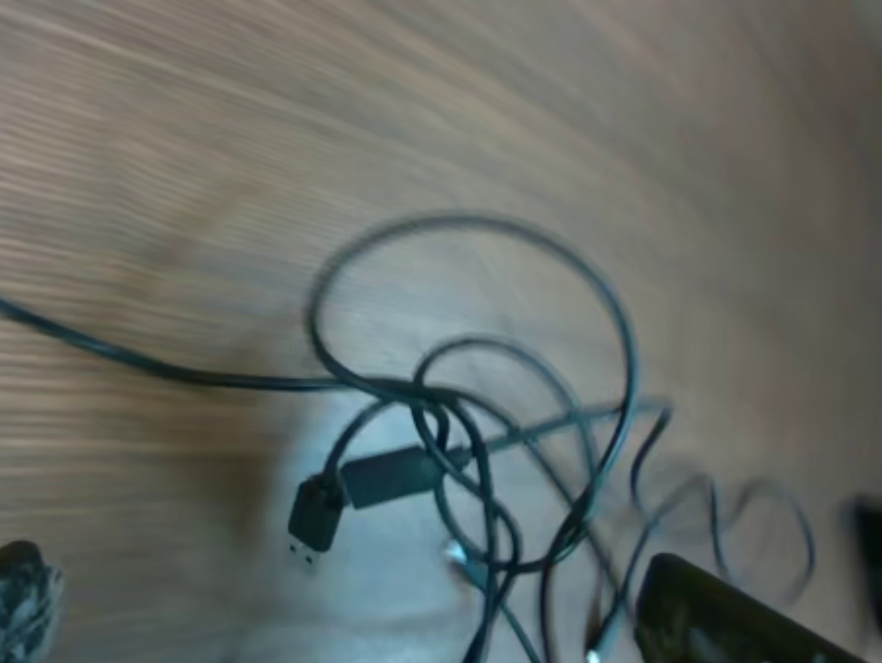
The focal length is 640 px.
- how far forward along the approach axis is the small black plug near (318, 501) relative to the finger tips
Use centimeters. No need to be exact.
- About 10 centimeters
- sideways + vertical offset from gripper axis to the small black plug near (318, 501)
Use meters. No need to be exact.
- 0.01 meters left, then 0.07 meters down
